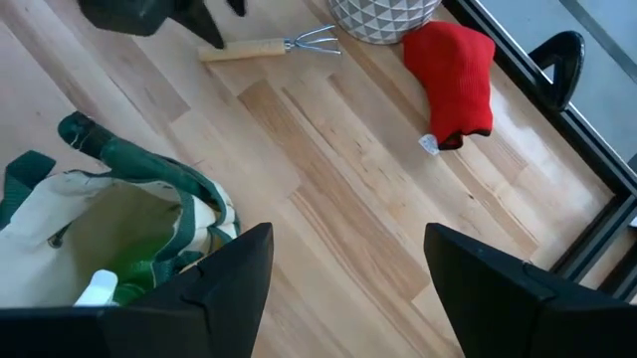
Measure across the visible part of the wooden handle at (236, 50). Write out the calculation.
Real size ≈ 9.0 cm
Edge pixels: (199, 54), (283, 45)
Apparent size = √((283 − 199)² + (54 − 45)²) = 84 px
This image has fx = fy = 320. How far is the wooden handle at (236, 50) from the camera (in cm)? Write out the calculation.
Depth = focal length × real size ÷ apparent size = 320 × 9.0 ÷ 84 = 34.3 cm
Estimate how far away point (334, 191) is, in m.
0.35
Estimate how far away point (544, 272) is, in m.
0.07
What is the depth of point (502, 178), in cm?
37.6
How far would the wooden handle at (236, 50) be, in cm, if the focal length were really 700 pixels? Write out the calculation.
Depth = focal length × real size ÷ apparent size = 700 × 9.0 ÷ 84 = 75.0 cm
